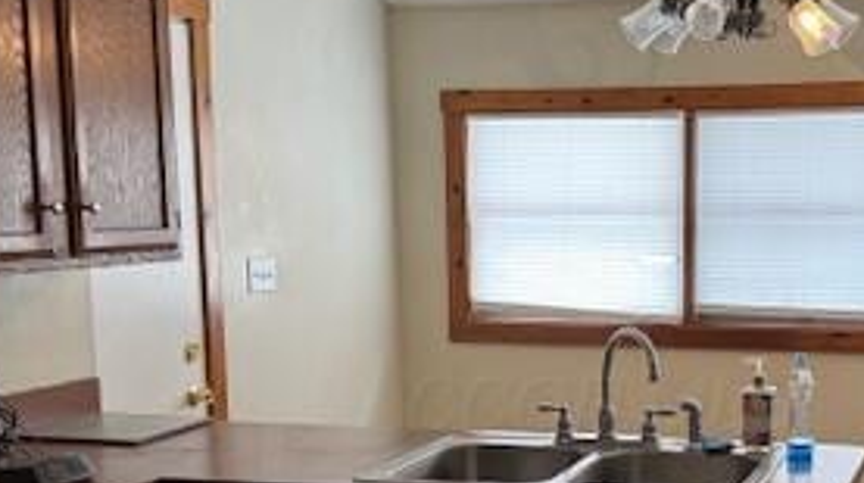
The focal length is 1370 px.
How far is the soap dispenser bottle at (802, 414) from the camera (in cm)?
289.3
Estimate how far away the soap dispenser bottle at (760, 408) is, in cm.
287.7
